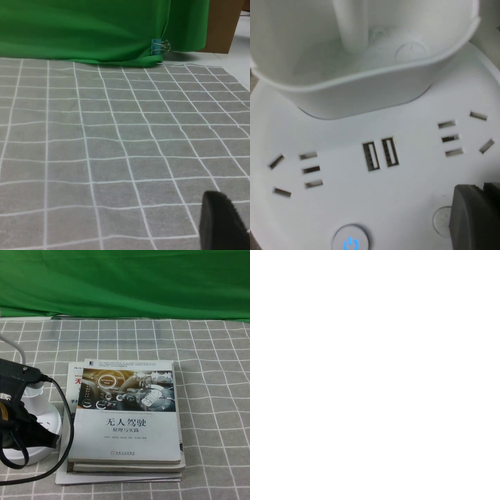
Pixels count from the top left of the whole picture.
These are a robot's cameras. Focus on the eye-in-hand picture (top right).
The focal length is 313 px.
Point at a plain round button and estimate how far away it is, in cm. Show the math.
Pixel: (440, 219)
Edge pixels: (440, 235), (442, 207)
Apparent span = sqrt((442 - 440)^2 + (235 - 207)^2) = 28 px
Real span: about 1.1 cm
Distance = focal length * real span / apparent span = 313 * 1.1 / 28 = 12.3 cm
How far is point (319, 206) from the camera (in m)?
0.131
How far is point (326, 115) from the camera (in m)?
0.126
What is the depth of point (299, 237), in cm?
13.0
